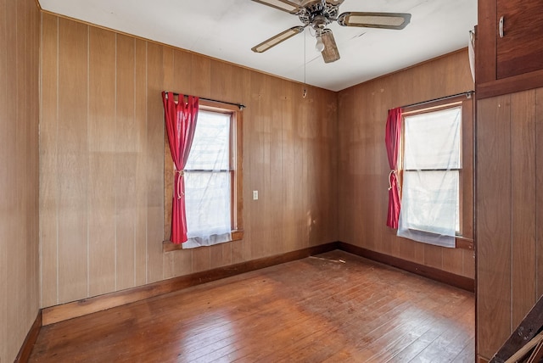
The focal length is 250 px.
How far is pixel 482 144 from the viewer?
4.38 ft

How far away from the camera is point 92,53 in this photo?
2.62 metres

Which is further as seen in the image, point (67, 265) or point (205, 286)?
point (205, 286)

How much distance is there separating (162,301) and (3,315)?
147 centimetres

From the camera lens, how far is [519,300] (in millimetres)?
1213

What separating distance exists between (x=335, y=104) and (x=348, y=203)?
1.85 meters

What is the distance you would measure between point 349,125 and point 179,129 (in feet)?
9.69

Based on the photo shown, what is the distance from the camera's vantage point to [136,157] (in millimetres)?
2863

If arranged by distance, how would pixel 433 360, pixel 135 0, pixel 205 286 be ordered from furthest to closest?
pixel 205 286 → pixel 135 0 → pixel 433 360

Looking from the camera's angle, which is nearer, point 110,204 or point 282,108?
point 110,204

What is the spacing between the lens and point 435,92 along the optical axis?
3355mm

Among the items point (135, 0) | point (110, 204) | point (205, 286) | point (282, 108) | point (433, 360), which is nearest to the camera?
point (433, 360)

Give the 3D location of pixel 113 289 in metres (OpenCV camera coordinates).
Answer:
(-1.70, 1.16, 2.72)

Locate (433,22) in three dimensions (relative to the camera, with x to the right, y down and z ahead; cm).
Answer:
(166, -162, 259)

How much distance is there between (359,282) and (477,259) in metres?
2.13

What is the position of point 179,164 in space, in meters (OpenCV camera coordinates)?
(-1.10, -0.21, 3.04)

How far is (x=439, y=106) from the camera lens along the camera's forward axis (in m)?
3.31

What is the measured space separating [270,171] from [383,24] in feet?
7.90

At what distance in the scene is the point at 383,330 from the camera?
2273 millimetres

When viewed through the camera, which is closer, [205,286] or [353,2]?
[353,2]

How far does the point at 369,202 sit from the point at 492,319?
9.89ft

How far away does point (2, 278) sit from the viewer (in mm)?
1477

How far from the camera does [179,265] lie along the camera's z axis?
3141 millimetres
